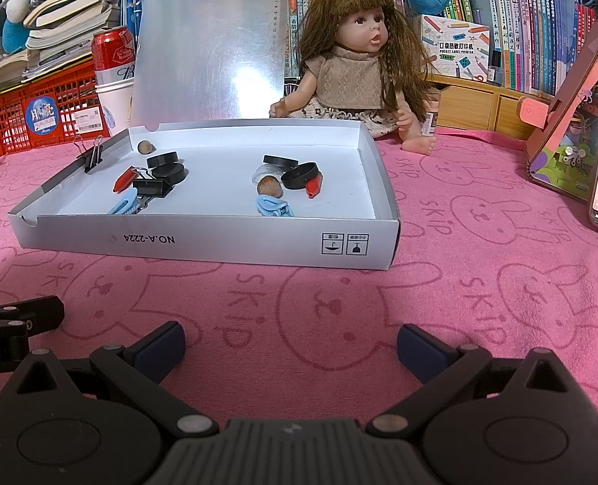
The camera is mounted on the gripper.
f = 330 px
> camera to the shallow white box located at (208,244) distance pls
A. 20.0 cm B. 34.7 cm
A. 20.0 cm
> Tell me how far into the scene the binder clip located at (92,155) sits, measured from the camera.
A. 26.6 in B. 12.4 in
B. 12.4 in
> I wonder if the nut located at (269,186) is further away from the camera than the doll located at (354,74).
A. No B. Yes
A. No
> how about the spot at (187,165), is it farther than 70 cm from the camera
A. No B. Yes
A. No
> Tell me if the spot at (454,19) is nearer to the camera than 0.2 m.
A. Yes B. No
B. No
